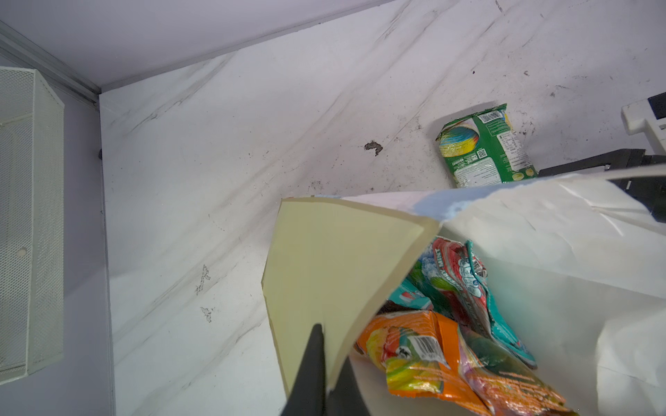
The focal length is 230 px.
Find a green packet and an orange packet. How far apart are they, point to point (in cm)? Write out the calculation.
Green packet: at (486, 158), depth ≈ 36.8 cm
Orange packet: at (408, 343), depth ≈ 14.6 cm
Offset in the image plane ≈ 25.0 cm
Depth offset = 36.8 − 14.6 = 22.2 cm
Distance = √(offset in the image plane² + depth offset²) = √(25.0² + 22.2²) = 33.4 cm
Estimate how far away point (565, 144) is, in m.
0.396
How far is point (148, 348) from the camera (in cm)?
39.9
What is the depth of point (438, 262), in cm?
21.5
